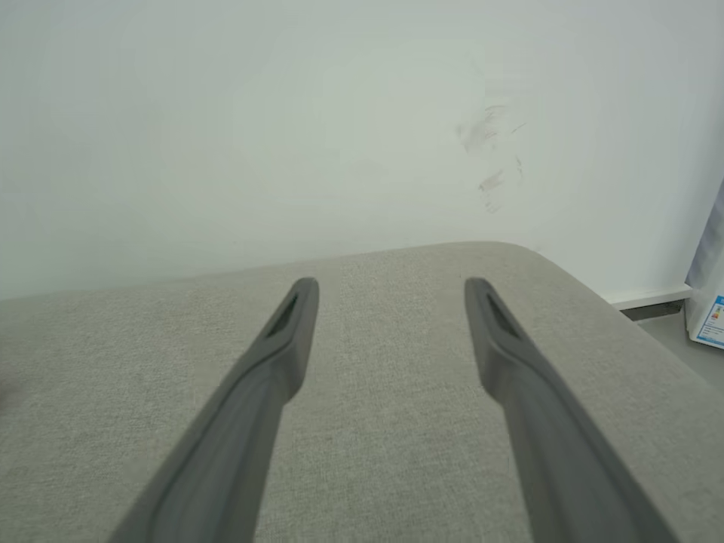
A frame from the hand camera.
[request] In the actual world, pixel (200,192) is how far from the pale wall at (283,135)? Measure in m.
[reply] 0.154 m
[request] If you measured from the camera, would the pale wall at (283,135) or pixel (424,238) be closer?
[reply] the pale wall at (283,135)
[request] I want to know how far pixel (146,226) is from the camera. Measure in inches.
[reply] 22.7 in
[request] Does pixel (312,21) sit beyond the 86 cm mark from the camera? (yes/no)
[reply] no
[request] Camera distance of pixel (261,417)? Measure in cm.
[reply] 7.4 cm
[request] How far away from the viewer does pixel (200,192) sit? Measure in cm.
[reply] 56.4 cm
